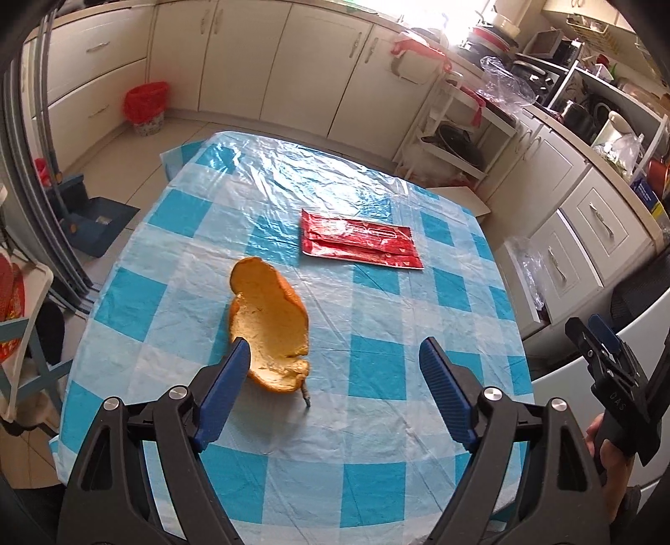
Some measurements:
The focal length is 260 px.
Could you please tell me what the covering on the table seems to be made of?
It seems to be made of thin, shiny plastic.
which one is more distant the red wrapper at column 362, row 245 or the spot at column 377, row 419
Format: JSON
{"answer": "red wrapper"}
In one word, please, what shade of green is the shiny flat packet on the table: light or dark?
Red
Would you say the orange peel at column 270, row 323 is behind the glossy blue-and-white checked plastic tablecloth at column 335, row 167, depth-wise, from the camera's view? Format: JSON
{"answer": false}
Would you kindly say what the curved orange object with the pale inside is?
A piece of peel
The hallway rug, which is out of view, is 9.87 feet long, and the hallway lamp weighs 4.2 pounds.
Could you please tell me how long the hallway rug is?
The hallway rug is 9.87 feet long.
